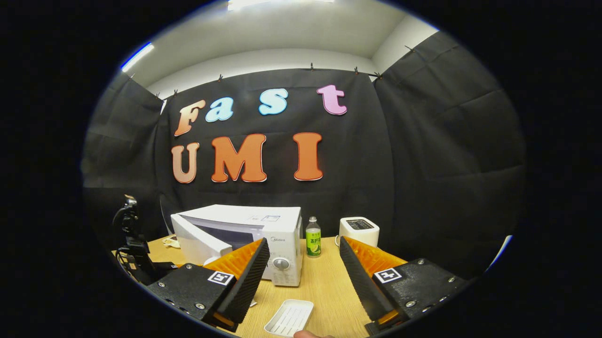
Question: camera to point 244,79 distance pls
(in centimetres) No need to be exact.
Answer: 89 centimetres

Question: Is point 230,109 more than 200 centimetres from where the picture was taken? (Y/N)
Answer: N

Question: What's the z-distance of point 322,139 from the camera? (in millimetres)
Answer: 856 millimetres

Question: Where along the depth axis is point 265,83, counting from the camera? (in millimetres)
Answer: 884 millimetres

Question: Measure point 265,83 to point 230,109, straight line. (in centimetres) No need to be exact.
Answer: 33 centimetres

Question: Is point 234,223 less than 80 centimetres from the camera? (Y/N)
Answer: Y

